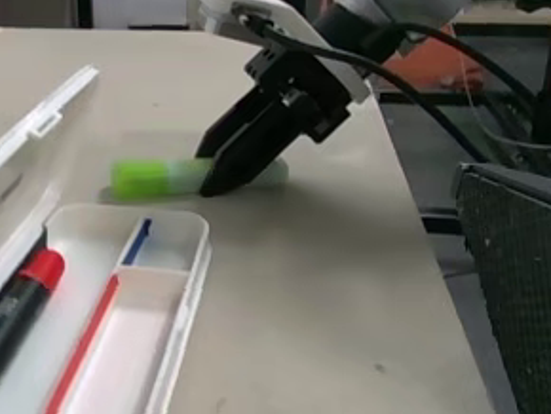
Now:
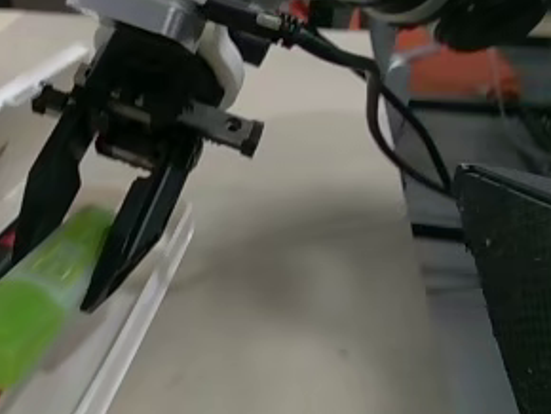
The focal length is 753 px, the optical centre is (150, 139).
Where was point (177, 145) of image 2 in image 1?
moved
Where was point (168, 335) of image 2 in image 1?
[204, 360]
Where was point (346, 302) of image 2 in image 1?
[378, 313]
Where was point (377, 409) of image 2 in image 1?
out of view
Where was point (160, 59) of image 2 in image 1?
moved
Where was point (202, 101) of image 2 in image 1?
moved
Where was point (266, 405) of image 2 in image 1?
out of view
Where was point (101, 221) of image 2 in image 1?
moved
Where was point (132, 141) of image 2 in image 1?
moved
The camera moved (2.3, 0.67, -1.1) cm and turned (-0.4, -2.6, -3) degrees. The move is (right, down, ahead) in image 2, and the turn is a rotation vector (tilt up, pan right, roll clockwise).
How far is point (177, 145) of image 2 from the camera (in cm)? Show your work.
In image 1: it moved, so can't triangulate
Estimated depth ~ 30.6 cm
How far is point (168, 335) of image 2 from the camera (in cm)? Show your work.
In image 1: (204, 360)
Lens distortion: small
Without the rotation = (204, 360) rotated by (0.4, 2.6, 3) degrees = (227, 359)
Shift in x = 227 - 168 = 59 px
Pixels from centre = 227 - 150 = 77 px
Depth = (focal length * move right - pixels from centre * move ahead) / shift = (753 * 2.3 - 77 * (-1.1)) / 59 = (1731.9 - (-84.7)) / 59 = 1816.6 / 59 = 30.8 cm
